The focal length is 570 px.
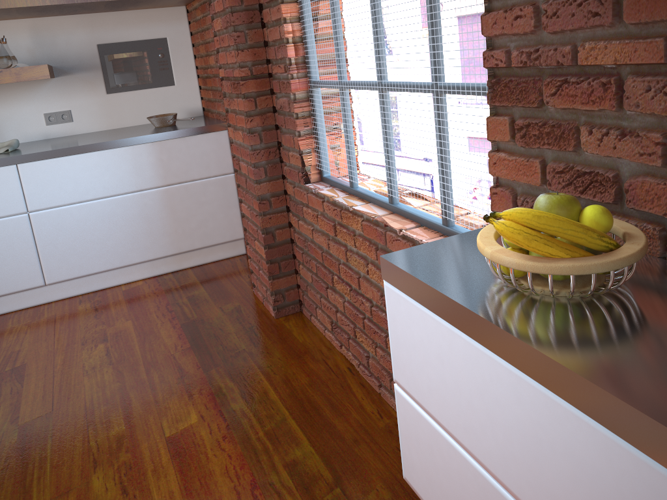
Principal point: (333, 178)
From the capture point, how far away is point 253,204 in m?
2.75

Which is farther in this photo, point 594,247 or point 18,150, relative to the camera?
point 18,150

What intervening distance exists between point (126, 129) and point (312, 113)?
188 centimetres

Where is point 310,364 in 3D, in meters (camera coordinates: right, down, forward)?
(-0.09, 0.76, 2.33)

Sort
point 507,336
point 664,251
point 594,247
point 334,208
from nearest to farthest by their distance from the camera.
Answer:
point 507,336
point 594,247
point 664,251
point 334,208

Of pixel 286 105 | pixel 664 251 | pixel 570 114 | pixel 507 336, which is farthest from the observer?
pixel 286 105

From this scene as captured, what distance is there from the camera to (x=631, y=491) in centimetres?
59

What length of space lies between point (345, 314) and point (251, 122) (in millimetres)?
937

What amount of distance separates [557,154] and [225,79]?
6.70 ft

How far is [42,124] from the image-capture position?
3.76 m

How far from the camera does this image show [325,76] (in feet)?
7.78

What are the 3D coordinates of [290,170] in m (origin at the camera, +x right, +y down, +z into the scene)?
(-0.19, -0.03, 2.55)

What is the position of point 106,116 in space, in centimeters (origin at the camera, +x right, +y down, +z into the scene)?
(-155, -42, 390)

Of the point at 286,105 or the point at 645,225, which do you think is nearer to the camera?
the point at 645,225

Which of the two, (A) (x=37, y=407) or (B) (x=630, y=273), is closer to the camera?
(B) (x=630, y=273)

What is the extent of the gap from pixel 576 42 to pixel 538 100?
0.44 feet

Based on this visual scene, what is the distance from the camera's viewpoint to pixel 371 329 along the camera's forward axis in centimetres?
204

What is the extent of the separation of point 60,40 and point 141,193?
122cm

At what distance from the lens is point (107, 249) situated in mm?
3360

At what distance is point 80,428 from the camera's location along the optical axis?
2.09m

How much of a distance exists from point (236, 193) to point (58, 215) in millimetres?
1024

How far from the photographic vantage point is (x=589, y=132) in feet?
3.23

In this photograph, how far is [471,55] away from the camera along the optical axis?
6.01 metres
